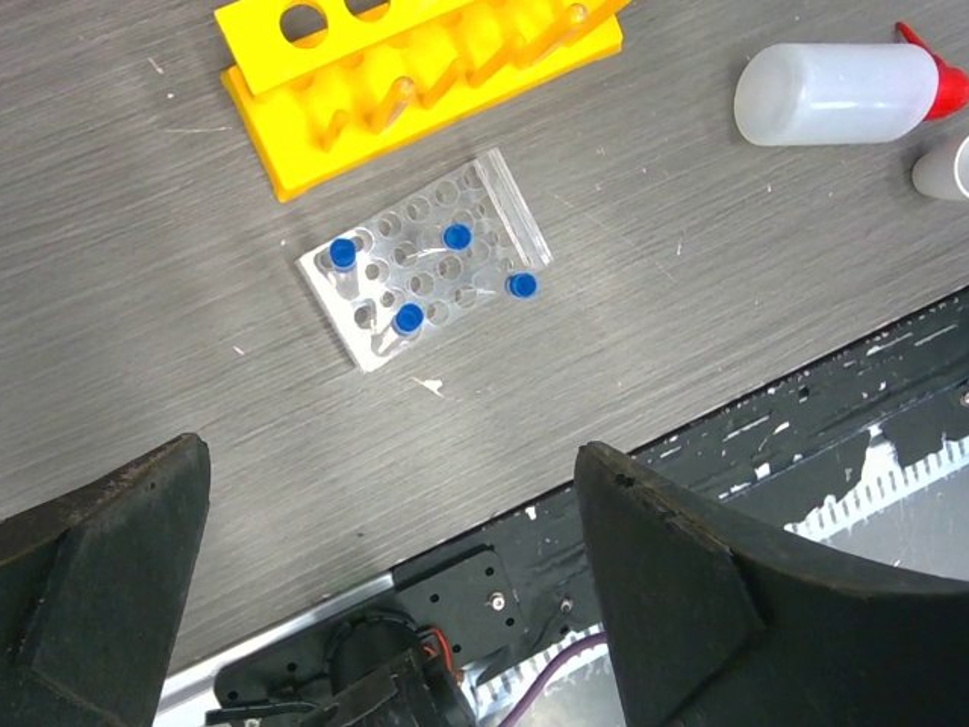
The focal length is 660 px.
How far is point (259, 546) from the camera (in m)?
0.41
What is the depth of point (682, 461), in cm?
45.8
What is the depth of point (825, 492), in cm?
48.2
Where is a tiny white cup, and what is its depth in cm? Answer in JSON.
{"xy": [960, 170], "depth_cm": 43.7}
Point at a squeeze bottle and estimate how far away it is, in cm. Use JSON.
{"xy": [822, 91], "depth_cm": 38.0}
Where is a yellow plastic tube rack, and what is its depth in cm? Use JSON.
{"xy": [350, 91], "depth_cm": 37.2}
